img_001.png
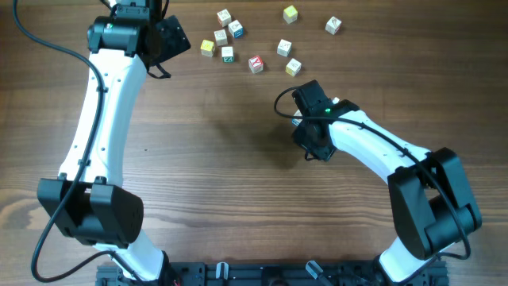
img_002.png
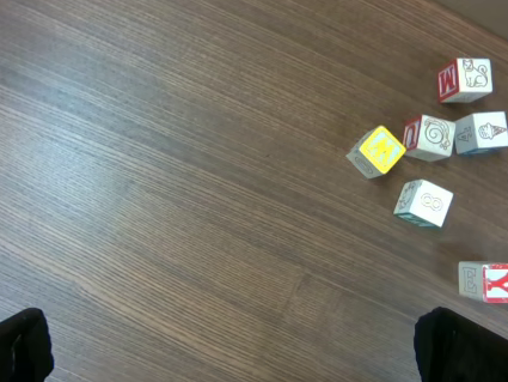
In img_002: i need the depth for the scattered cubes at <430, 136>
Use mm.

325 mm

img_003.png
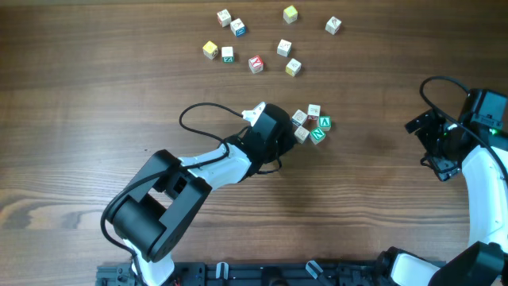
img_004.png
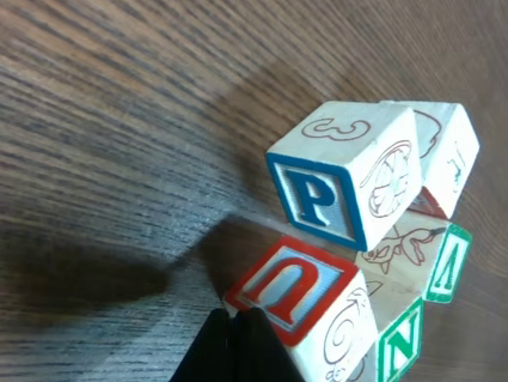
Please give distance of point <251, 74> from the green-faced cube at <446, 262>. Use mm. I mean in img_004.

101 mm

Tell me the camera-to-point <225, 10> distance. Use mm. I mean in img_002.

348 mm

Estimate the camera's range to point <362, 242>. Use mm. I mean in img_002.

339 mm

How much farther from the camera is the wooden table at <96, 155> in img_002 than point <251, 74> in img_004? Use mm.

216 mm

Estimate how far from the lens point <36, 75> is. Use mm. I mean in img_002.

321 mm

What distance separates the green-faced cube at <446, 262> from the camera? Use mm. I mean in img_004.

145 mm

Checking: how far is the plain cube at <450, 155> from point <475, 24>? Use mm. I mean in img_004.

101 mm

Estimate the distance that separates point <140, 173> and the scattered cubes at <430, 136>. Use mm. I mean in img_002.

243 mm

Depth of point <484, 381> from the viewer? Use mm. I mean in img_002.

76 mm

